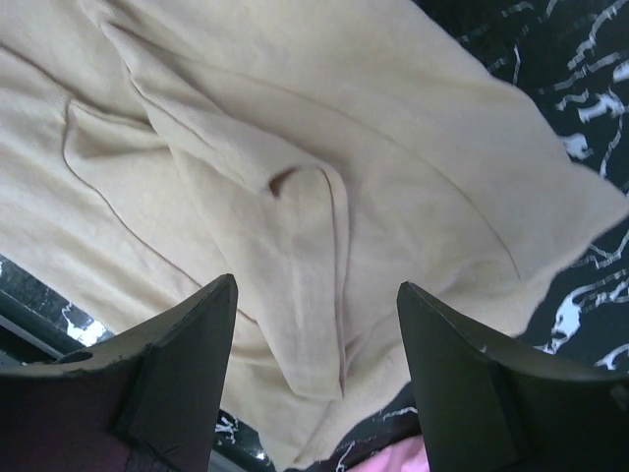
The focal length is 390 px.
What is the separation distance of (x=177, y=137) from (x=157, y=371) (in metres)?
0.11

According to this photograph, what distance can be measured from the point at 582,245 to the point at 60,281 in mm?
279

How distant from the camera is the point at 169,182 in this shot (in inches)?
7.21

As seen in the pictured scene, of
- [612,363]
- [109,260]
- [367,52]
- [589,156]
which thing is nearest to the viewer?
[367,52]

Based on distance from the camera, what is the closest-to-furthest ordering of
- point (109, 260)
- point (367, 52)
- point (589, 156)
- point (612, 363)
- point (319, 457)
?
1. point (367, 52)
2. point (589, 156)
3. point (109, 260)
4. point (612, 363)
5. point (319, 457)

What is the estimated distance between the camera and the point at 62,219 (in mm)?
198

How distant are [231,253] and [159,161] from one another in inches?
2.15

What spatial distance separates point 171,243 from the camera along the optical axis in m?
0.20

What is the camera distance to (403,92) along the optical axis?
16.4 cm

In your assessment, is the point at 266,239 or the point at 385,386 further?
the point at 385,386

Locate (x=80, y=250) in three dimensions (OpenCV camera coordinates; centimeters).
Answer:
(-13.2, 0.5, 21.1)

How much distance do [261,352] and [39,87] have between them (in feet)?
0.57

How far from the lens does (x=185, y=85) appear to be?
16.1 centimetres

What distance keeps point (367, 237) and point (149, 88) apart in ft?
0.39

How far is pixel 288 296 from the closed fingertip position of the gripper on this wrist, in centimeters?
5.9

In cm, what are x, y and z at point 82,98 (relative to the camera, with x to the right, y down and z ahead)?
(-11.1, -6.7, 17.9)

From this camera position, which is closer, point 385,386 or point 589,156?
point 589,156

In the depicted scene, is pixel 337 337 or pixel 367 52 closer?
pixel 367 52

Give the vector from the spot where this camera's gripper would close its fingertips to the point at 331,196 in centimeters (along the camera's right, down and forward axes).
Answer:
(0.8, -4.0, 3.0)

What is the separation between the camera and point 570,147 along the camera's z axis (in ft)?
0.59

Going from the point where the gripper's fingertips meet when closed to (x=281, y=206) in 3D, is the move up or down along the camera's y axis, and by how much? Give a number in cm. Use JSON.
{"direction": "up", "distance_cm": 3.5}

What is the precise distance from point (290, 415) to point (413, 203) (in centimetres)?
15.3

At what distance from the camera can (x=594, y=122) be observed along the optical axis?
0.18 meters

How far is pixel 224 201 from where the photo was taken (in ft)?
0.60

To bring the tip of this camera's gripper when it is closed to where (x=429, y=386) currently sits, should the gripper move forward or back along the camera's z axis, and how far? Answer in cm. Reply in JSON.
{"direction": "back", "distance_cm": 4.0}

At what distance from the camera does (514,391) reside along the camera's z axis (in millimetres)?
62

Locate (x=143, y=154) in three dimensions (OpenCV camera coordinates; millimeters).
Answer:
(-81, -40, 177)
